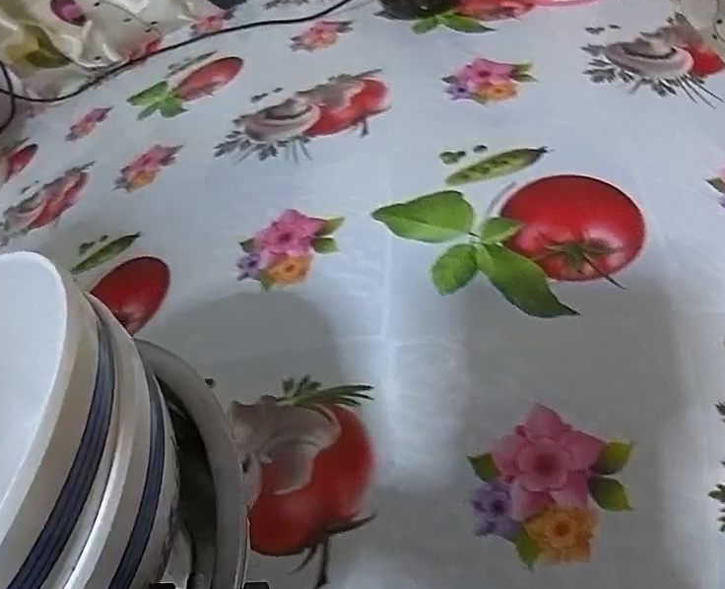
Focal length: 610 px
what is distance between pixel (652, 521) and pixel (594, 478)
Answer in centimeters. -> 2.6 centimeters
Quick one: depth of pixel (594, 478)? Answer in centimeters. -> 18.9 centimeters
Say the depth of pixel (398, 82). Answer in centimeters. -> 38.1 centimeters
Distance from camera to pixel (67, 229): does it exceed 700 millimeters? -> Nope
